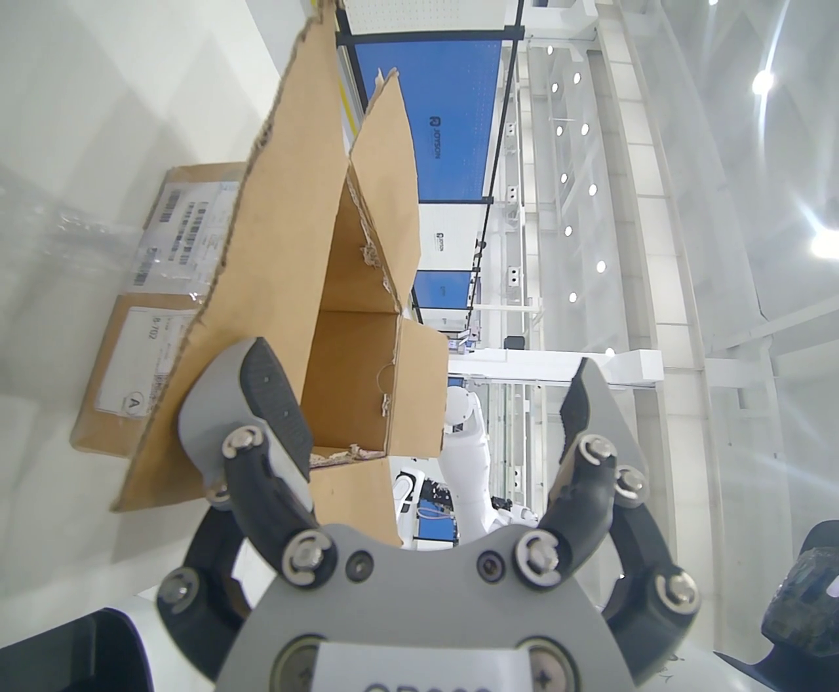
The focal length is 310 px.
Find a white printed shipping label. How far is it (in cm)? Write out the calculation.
Location: (141, 364)
Edges: (123, 416), (163, 309)
Size in the image = √((163 − 123)² + (416 − 309)²) = 114 px
True size ≈ 7.9 cm
Depth = focal length × true size ÷ size in the image = 310 × 7.9 ÷ 114 = 21.5 cm
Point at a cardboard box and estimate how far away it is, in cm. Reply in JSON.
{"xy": [342, 361], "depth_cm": 52.6}
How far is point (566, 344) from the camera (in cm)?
602.7
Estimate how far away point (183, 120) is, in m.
0.261
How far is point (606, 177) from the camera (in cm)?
531.7
